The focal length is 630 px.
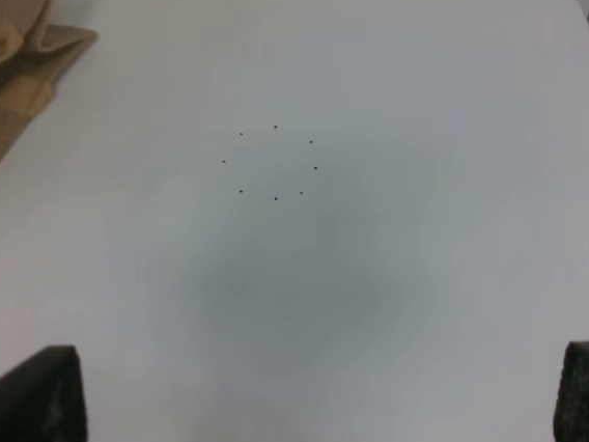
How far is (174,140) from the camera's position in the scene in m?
0.545

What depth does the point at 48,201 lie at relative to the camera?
0.497 metres

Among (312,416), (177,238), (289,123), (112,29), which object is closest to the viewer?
(312,416)

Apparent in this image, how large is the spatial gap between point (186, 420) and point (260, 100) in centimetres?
30.7

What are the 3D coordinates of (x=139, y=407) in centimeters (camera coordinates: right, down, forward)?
(-9.5, 11.4, 39.0)

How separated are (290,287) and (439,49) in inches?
12.88

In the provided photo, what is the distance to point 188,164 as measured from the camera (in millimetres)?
527

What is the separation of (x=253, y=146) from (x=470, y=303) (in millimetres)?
223

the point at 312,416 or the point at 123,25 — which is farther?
the point at 123,25

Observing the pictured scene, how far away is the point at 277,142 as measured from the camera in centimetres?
54.6

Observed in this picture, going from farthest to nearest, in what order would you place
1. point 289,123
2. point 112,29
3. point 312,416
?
point 112,29, point 289,123, point 312,416

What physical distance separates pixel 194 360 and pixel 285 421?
7.2cm

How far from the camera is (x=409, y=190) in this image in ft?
1.683

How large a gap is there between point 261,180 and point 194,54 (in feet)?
0.598

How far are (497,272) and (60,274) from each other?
1.030 ft

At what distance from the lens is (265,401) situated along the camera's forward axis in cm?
39.4

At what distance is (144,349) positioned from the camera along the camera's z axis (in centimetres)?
41.6

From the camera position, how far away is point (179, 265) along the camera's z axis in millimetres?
460

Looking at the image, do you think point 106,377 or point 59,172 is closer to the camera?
point 106,377

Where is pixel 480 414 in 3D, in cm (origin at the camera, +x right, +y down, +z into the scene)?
(11.5, 12.0, 39.1)

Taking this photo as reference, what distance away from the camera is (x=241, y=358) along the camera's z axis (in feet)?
1.353

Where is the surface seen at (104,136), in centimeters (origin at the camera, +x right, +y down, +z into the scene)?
(-16.3, -7.2, 54.6)

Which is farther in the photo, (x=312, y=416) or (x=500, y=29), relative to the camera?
(x=500, y=29)
